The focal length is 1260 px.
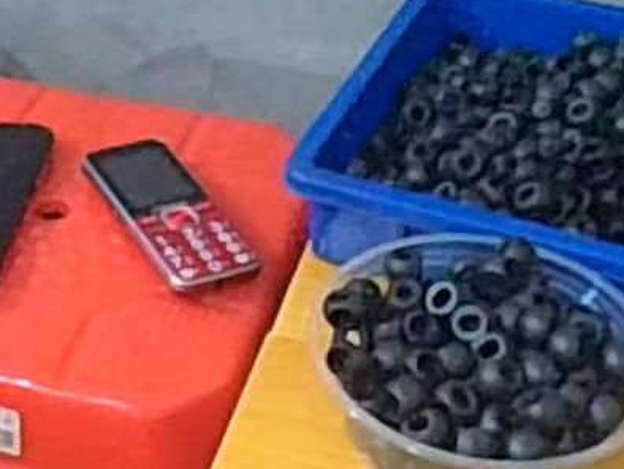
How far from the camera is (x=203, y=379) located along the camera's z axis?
24.39 inches

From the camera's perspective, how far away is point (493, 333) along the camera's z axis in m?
0.504

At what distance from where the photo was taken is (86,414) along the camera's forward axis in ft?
1.979

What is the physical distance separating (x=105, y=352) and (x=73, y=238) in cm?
8.5

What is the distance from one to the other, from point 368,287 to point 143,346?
149 millimetres

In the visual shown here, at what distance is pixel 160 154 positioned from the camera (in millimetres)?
740

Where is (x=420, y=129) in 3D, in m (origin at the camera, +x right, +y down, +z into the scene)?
(0.056, -0.055, 0.666)

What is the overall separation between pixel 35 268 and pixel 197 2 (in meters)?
0.261

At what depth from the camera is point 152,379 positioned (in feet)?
2.020

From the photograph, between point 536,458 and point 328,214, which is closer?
point 536,458

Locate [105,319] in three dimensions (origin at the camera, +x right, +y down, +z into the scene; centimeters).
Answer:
(-10.6, 4.4, 63.9)

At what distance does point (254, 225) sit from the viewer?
0.710m

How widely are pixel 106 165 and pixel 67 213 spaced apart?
41 millimetres

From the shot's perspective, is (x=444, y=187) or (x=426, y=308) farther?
(x=444, y=187)

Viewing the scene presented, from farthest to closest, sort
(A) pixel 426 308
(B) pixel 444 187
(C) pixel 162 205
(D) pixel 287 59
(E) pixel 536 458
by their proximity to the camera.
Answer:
1. (D) pixel 287 59
2. (C) pixel 162 205
3. (B) pixel 444 187
4. (A) pixel 426 308
5. (E) pixel 536 458

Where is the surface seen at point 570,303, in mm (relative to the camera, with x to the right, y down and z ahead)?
(104, 28, 517)

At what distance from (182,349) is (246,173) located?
0.505 ft

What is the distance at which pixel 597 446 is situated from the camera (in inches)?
18.67

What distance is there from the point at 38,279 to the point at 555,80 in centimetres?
29.7

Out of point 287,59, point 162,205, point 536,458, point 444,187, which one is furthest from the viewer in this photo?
point 287,59

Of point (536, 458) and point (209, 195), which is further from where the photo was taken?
point (209, 195)

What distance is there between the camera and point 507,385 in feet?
1.584

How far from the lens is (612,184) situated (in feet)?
2.115
